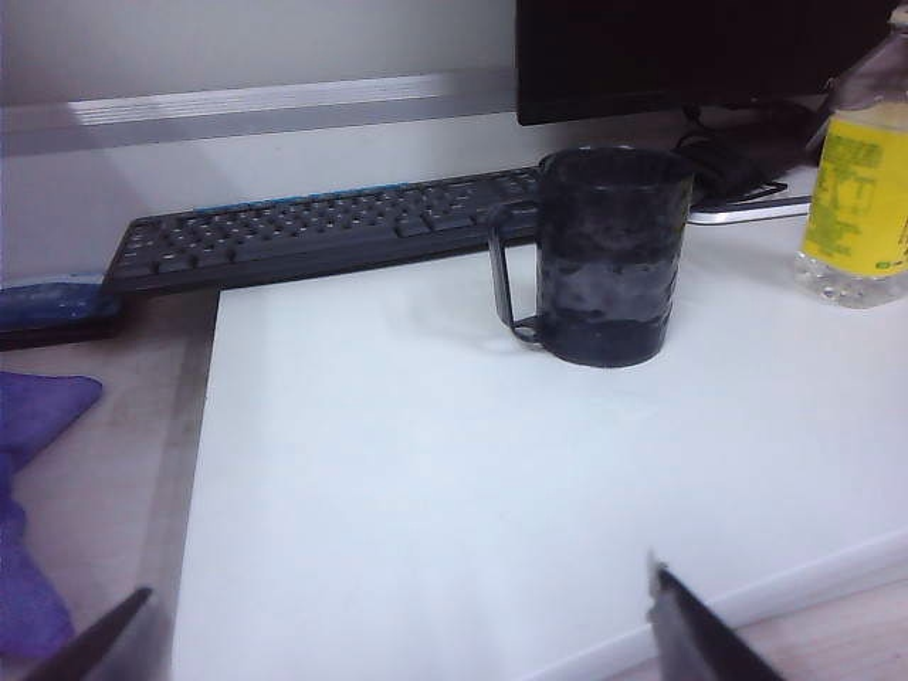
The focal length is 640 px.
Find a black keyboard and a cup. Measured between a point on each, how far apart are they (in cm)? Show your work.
Black keyboard: at (328, 229), depth ≈ 47.6 cm
Cup: at (613, 256), depth ≈ 31.2 cm
Offset in the image plane ≈ 17.8 cm
Depth offset = 47.6 − 31.2 = 16.4 cm
Straight-line distance = √(offset in the image plane² + depth offset²) = √(17.8² + 16.4²) = 24.2 cm
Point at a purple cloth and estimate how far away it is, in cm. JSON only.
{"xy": [31, 414], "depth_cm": 38.9}
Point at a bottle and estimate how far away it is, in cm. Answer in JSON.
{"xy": [859, 186], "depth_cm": 36.3}
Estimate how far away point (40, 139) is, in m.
0.498
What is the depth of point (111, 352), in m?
0.480
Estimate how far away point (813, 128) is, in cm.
61.2
